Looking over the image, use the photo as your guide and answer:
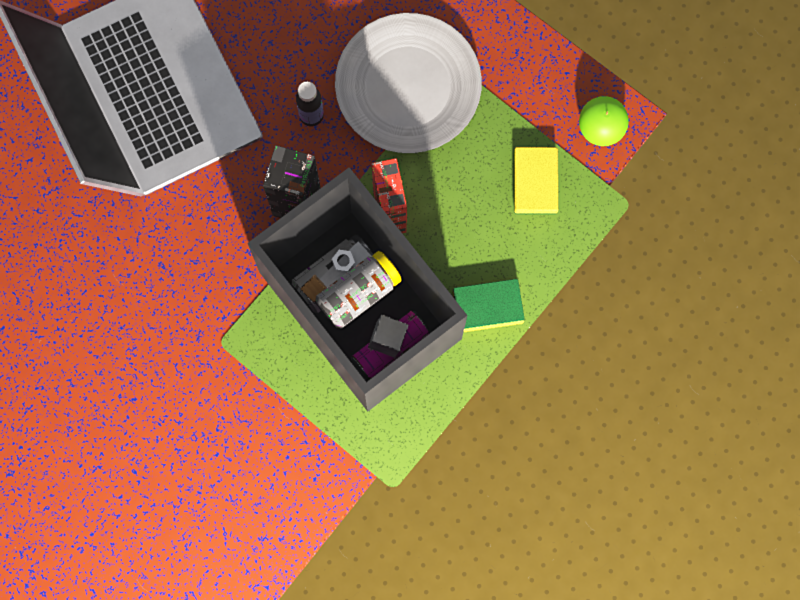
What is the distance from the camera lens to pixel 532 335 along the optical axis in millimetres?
3538

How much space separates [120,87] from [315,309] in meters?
0.528

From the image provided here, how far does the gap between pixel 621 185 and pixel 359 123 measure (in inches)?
42.09

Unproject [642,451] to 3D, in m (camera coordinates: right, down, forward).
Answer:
(0.536, 0.335, 3.488)

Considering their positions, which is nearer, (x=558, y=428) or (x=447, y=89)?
(x=447, y=89)

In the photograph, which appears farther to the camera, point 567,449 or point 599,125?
point 567,449

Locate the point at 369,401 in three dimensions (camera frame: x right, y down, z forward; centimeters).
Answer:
(-4.9, 16.2, 252.6)

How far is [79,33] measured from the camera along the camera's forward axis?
274.6cm

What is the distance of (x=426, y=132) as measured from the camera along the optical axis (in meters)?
2.712

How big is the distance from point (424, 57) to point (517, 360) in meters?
0.986

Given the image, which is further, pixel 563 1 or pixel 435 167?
pixel 563 1

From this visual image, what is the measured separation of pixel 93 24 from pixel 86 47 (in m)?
0.043

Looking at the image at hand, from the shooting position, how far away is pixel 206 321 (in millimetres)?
2660

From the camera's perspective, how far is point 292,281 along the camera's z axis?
8.594ft

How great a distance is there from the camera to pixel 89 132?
2.611m

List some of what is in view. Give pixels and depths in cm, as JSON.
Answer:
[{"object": "block", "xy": [313, 287], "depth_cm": 251.1}]

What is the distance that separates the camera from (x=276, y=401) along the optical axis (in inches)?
103.71

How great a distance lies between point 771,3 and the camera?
12.108ft
